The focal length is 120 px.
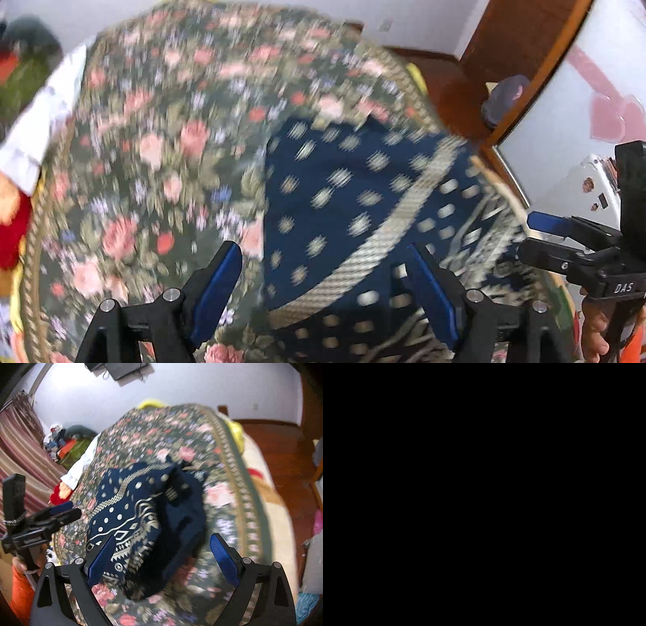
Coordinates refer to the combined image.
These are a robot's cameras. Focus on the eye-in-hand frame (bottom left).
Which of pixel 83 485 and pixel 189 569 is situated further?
pixel 83 485

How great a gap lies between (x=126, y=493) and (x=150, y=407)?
141.9 cm

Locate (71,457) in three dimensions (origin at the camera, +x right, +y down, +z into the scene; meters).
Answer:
(-1.219, -0.571, 1.267)

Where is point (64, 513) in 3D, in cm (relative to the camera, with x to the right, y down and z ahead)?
(-14.3, 2.0, 13.9)

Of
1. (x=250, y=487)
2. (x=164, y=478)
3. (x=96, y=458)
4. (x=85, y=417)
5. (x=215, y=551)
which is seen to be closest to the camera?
(x=215, y=551)

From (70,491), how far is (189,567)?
2.564ft

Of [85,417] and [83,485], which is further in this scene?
[85,417]

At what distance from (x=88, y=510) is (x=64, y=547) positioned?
7.71 inches

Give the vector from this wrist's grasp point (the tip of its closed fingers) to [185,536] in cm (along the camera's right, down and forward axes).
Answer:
(3.0, 1.4, 3.4)

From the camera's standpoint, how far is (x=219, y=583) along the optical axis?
142 millimetres

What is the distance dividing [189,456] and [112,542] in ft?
0.959

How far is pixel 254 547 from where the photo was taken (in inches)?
5.70

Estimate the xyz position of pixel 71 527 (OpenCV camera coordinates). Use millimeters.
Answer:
(-379, 117, 406)

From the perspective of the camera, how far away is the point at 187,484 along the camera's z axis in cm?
21.6

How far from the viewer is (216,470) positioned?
0.268 m

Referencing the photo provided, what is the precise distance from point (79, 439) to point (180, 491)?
1.819m

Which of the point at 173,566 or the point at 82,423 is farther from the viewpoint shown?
the point at 82,423

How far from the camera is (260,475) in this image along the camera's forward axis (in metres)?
0.290

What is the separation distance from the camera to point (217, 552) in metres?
0.094

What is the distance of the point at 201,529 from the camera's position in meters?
0.170

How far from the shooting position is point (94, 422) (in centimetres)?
128.1

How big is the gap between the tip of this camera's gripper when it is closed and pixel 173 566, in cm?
5.7

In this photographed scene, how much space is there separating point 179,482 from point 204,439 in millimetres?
218

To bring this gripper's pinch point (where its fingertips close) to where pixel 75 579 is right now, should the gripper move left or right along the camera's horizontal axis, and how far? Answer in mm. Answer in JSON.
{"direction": "left", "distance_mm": 54}

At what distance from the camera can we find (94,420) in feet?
4.093

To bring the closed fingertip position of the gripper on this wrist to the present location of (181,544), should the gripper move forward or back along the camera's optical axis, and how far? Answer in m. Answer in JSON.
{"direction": "forward", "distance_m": 0.029}

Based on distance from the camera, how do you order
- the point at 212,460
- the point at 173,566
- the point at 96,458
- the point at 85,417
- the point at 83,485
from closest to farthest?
the point at 173,566 → the point at 212,460 → the point at 83,485 → the point at 96,458 → the point at 85,417
